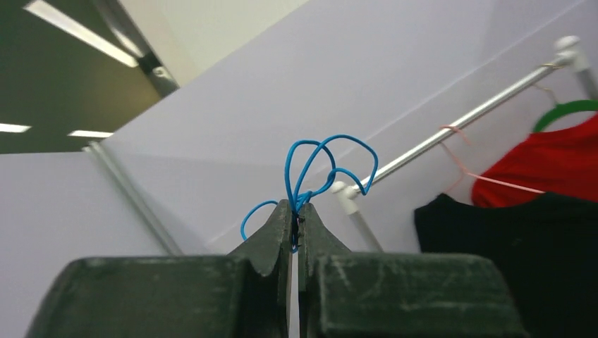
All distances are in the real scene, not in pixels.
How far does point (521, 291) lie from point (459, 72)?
1.629 ft

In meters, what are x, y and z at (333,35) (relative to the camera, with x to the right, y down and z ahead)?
(0.081, -0.318, 0.713)

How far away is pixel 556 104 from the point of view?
1.814ft

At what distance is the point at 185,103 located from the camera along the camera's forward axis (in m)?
0.718

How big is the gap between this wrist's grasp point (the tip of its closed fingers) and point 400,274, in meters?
0.117

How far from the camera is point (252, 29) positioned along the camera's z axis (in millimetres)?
1093

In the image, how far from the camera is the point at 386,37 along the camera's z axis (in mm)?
718

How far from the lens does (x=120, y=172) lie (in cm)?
72.7

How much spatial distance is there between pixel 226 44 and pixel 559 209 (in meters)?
1.062

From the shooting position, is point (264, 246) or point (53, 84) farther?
point (53, 84)

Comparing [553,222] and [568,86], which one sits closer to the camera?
[553,222]

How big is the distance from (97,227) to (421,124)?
0.786 meters

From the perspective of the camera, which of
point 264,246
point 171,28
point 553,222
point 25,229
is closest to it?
point 264,246

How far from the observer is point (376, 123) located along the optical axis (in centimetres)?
74.0

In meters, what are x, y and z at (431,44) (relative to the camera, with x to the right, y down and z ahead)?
(0.319, -0.303, 0.724)

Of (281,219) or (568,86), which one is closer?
(281,219)

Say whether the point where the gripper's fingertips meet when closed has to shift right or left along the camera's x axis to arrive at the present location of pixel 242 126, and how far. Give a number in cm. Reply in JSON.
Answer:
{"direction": "left", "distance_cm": 13.2}

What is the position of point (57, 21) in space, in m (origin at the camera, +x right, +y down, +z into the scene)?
(-0.563, -0.349, 0.703)

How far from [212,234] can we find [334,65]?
506 millimetres

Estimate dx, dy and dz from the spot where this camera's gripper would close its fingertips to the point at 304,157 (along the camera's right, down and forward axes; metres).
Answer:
(0.017, -0.051, 0.585)

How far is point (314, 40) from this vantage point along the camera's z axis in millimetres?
713

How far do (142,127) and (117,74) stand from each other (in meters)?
0.311

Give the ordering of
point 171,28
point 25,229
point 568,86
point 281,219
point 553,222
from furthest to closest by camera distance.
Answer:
point 171,28 → point 568,86 → point 25,229 → point 553,222 → point 281,219

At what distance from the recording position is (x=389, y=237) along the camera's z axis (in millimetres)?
770

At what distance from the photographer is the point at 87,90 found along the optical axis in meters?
0.814

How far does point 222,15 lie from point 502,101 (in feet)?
3.119

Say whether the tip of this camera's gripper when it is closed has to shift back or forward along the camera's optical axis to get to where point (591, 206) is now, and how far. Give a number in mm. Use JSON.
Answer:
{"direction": "forward", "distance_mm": 266}
